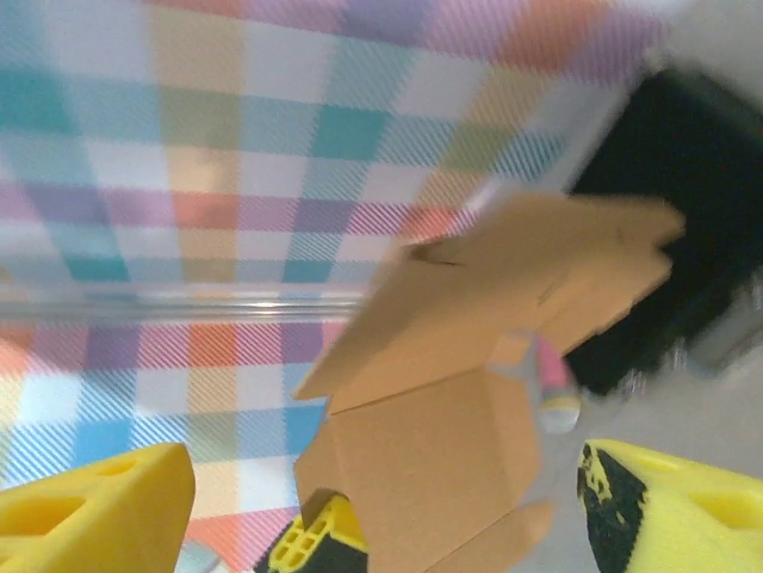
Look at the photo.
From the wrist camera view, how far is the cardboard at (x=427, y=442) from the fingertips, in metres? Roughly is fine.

Estimated at 0.27 m.

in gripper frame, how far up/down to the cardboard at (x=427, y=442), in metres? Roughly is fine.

Go 0.19 m down.

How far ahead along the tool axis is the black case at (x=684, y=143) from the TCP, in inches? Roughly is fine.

Approximately 14 in.

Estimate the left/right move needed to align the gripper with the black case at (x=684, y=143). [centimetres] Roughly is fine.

My estimate is 26 cm right.

